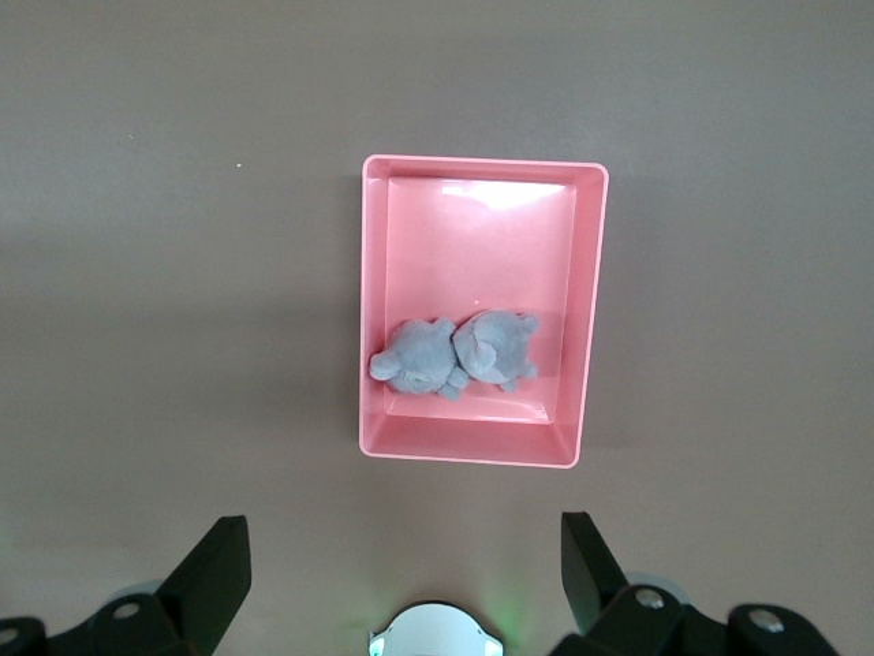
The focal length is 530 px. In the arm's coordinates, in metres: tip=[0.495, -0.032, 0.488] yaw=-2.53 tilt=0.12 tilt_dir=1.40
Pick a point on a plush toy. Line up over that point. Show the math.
Plush toy: at (419, 362)
Where the gripper would land: (460, 300)
Gap right in the picture ≈ -0.043 m
Gap up in the picture ≈ -0.061 m
Picture right, in the arm's axes = (cos(yaw), sin(yaw)) = (cos(-2.53), sin(-2.53)) = (-0.819, -0.574)
Picture up, in the arm's axes = (-sin(yaw), cos(yaw)) = (0.574, -0.819)
Move = gap right * picture right + gap up * picture up = -0.043 * (-0.819, -0.574) + (-0.061) * (0.574, -0.819) = (0.000, 0.075) m
Target = tip + move = (0.495, -0.032) + (0.000, 0.075) = (0.495, 0.043) m
Length of the move = sqrt(0.000^2 + 0.075^2) = 0.075 m
Lined up before moving (within 0.02 m)? 0.075 >= 0.02, so no
